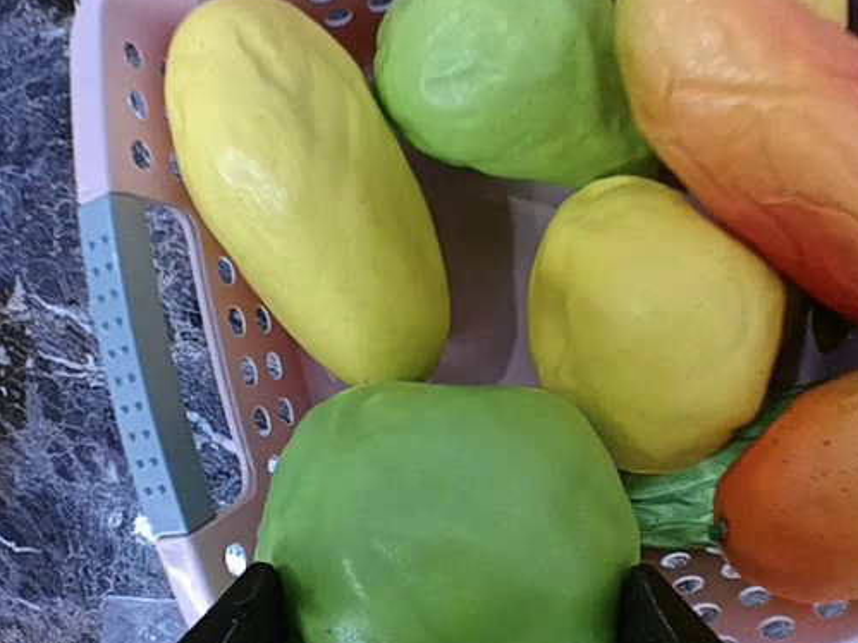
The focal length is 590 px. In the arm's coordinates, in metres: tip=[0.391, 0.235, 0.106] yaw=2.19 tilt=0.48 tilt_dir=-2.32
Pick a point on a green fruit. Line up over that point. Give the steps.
Green fruit: pixel (497, 78)
Where the gripper would land: (451, 596)
Error right in the picture: about 0.008 m
Error up in the picture: about 0.101 m
Picture right, in the arm's axes = (cos(yaw), sin(yaw)) = (cos(2.19), sin(2.19)) = (-0.580, 0.814)
Picture up, in the arm's axes = (-sin(yaw), cos(yaw)) = (-0.814, -0.580)
Move = error right * picture right + error up * picture up = 0.008 * (-0.580, 0.814) + 0.101 * (-0.814, -0.580) = (-0.087, -0.052) m
New position = tip + move = (0.391, 0.235) + (-0.087, -0.052) = (0.304, 0.183) m
Length of the move = sqrt((-0.087)^2 + (-0.052)^2) = 0.101 m
Already lined up (within 0.02 m)? 0.101 >= 0.02, so no
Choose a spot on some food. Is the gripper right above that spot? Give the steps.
Food: pixel (449, 533)
Where the gripper would land: (451, 596)
Error right in the picture: about 0.001 m
Error up in the picture: about 0.017 m
Picture right, in the arm's axes = (cos(yaw), sin(yaw)) = (cos(2.19), sin(2.19)) = (-0.580, 0.814)
Picture up, in the arm's axes = (-sin(yaw), cos(yaw)) = (-0.814, -0.580)
Move = error right * picture right + error up * picture up = 0.001 * (-0.580, 0.814) + 0.017 * (-0.814, -0.580) = (-0.014, -0.009) m
New position = tip + move = (0.391, 0.235) + (-0.014, -0.009) = (0.377, 0.226) m
Length of the move = sqrt((-0.014)^2 + (-0.009)^2) = 0.017 m
Lined up (within 0.02 m)? 0.017 < 0.02, so yes
